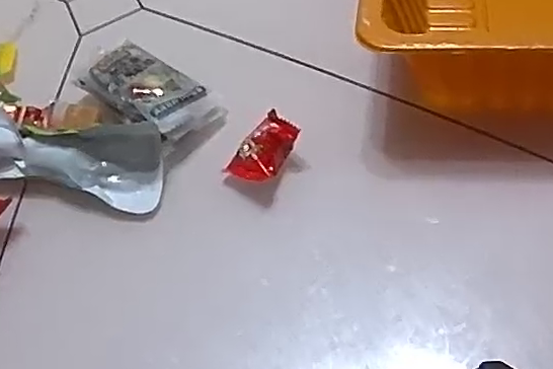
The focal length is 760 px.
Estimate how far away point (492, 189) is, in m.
0.350
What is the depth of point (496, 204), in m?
0.345
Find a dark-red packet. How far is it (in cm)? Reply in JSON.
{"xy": [267, 149], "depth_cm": 37.4}
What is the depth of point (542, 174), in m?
0.349
